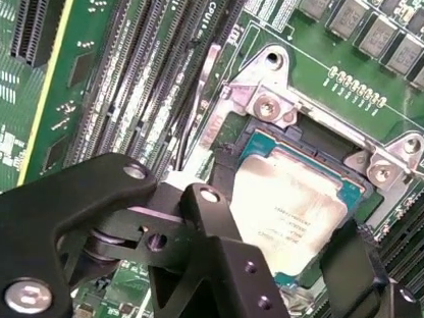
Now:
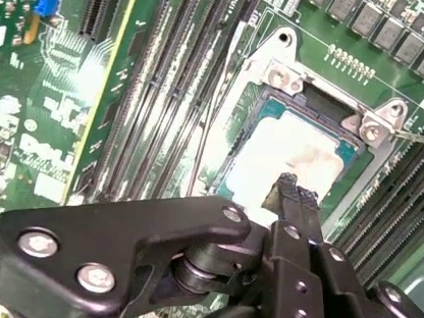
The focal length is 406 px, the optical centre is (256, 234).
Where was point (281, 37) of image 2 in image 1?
[270, 57]
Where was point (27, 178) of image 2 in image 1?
out of view
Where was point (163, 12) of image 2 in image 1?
[119, 27]
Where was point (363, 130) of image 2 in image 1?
[371, 171]
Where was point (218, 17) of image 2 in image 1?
[189, 34]
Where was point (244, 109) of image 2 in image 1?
[224, 145]
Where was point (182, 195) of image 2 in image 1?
hidden
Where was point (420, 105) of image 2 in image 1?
out of view
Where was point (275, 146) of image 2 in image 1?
[264, 189]
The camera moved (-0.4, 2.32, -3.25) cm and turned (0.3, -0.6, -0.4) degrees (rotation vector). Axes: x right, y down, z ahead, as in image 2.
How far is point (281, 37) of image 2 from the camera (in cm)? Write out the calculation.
Same point in image 1: (270, 57)
Lens distortion: small
Corrected for the turn = (270, 57) rotated by (-0.3, 0.6, 0.4) degrees = (275, 60)
Parallax in y = 60 − 37 = 23 px
Pixels from centre = 60 − 234 = -174 px
Depth = (focal length × move down − pixels from centre × move ahead) ÷ parallax = (406 × 2.32 − (-174) × (-3.25)) ÷ 23 = (941.92 − 565.5) ÷ 23 = 376.42 ÷ 23 = 16.4 cm
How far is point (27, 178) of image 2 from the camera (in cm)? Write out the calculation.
Same point in image 1: out of view, so can't triangulate
Depth ≈ 19.8 cm
